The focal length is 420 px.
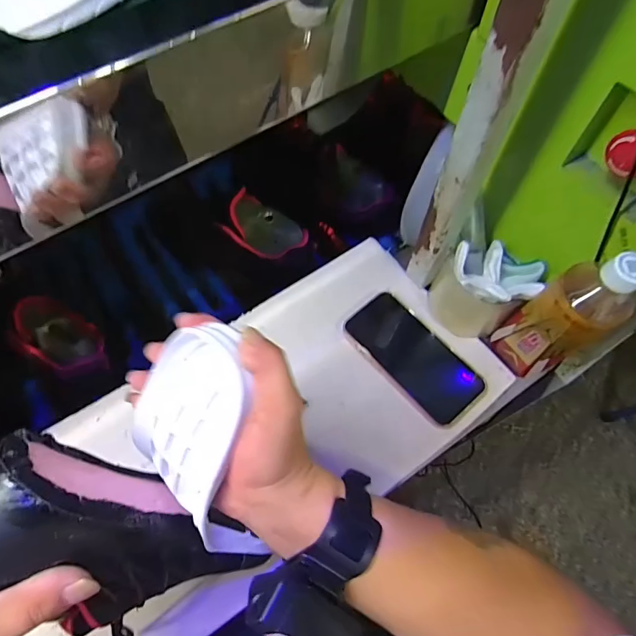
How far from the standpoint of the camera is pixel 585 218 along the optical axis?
0.414 meters

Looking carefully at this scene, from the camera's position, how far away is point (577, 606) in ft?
0.873

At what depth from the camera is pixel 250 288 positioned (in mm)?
648

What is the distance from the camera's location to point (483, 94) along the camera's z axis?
0.325 metres

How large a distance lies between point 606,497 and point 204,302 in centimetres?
141.0

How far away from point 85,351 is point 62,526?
0.326 m

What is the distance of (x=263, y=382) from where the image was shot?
0.247m

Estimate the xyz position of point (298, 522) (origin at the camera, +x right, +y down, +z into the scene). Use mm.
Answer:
(-12, 125, 250)

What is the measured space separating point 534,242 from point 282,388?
36.7 centimetres

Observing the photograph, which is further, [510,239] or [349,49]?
[510,239]

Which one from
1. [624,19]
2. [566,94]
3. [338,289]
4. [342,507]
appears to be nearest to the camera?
[342,507]

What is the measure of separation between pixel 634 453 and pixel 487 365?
1289 millimetres

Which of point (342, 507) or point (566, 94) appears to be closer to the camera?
point (342, 507)

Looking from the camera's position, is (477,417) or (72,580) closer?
(72,580)

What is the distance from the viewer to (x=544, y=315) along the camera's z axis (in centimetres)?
41.9

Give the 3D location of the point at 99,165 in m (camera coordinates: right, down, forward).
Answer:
(-0.202, -0.139, 0.394)

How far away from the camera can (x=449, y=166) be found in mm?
393

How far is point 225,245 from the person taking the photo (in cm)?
63.2

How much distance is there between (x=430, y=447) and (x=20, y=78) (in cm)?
45.0

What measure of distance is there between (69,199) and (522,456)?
1.357 metres

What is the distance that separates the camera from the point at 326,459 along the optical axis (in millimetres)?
468

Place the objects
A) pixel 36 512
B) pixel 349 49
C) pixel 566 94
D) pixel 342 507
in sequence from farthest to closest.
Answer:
pixel 349 49
pixel 566 94
pixel 342 507
pixel 36 512

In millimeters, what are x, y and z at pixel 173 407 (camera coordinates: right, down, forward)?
(-99, 61, 281)
